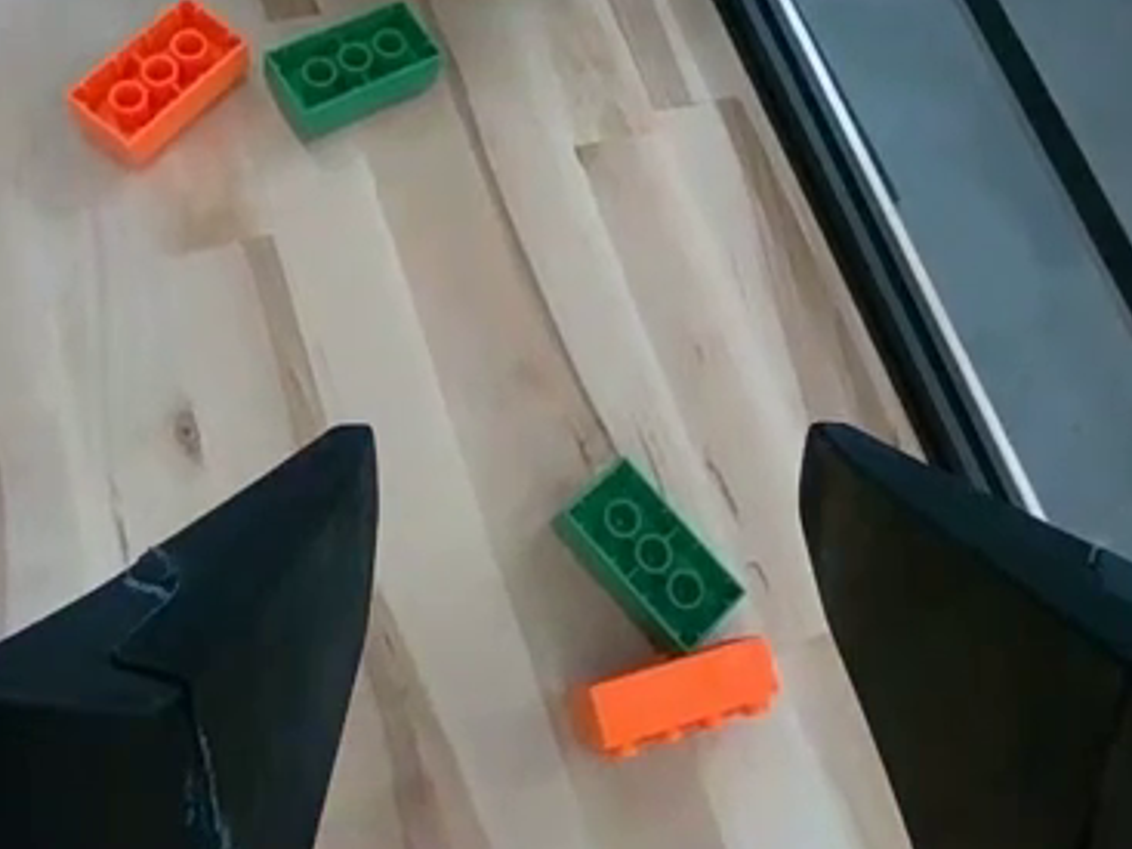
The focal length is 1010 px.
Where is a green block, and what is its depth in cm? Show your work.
Location: (652, 547)
Edges: (586, 489), (713, 632)
Apparent size = sqrt((713 - 586)**2 + (632 - 489)**2) = 191 px
True size ~ 6.6 cm
Distance = focal length * true size / apparent size = 1010 * 6.6 / 191 = 34.9 cm
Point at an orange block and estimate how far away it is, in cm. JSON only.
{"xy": [680, 690], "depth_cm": 32.4}
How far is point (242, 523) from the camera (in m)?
0.08
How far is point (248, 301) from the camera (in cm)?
37.4
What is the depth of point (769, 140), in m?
0.46
